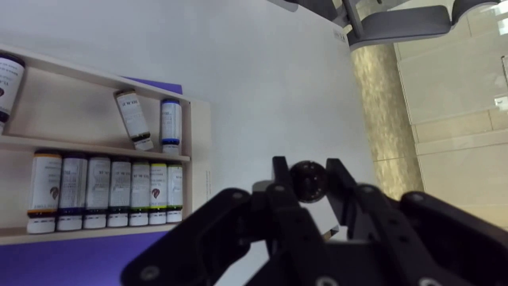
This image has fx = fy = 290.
The length of the labelled bottle at pixel (x=46, y=165) is what?
A. 3.1 in B. 1.9 in C. 1.1 in
=> A.
What length does the container at pixel (x=126, y=96) have?
A. 3.0 in B. 6.5 in
=> A.
Nearer to camera: the labelled bottle at pixel (x=46, y=165), or the container at pixel (x=126, y=96)?
A. the container B. the labelled bottle
=> B.
Please determine how far apart the container at pixel (x=126, y=96) and the labelled bottle at pixel (x=46, y=165) are.
A. 4.6 in B. 9.3 in
=> A.
